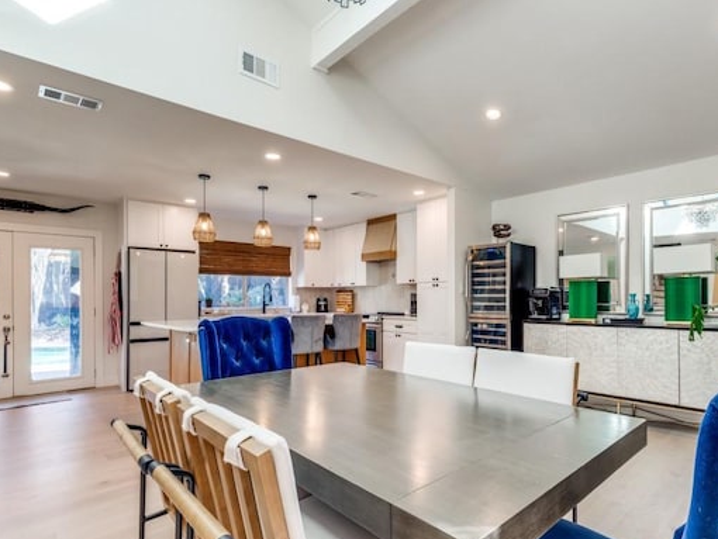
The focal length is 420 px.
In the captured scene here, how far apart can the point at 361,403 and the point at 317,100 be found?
2760 mm

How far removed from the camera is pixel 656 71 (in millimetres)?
3043

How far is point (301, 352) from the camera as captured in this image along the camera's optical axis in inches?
179

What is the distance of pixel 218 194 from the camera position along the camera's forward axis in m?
5.26

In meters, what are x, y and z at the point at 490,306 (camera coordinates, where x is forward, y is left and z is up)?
(4.69, -1.51, -0.42)

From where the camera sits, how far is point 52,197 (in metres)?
5.42

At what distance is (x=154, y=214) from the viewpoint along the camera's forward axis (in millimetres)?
5535

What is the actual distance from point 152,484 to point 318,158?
9.23 feet

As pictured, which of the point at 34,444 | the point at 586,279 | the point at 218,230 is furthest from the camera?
the point at 218,230

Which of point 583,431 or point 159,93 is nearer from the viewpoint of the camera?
point 583,431

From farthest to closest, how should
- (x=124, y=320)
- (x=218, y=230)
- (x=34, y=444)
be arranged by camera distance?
(x=218, y=230), (x=124, y=320), (x=34, y=444)

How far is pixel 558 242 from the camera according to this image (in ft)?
15.5

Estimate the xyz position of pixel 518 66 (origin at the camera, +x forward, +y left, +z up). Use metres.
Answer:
(3.32, -1.26, 1.59)

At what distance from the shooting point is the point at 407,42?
135 inches

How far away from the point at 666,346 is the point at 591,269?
112 cm

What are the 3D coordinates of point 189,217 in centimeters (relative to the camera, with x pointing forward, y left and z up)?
(585, 229, 69)

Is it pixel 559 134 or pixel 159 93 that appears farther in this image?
pixel 559 134

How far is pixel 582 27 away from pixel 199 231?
141 inches

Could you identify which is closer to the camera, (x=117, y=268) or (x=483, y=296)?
(x=483, y=296)

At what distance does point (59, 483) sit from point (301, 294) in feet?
16.4

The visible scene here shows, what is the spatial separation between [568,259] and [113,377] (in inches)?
232

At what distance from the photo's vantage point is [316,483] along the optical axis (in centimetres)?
108

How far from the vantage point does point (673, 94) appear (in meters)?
3.19
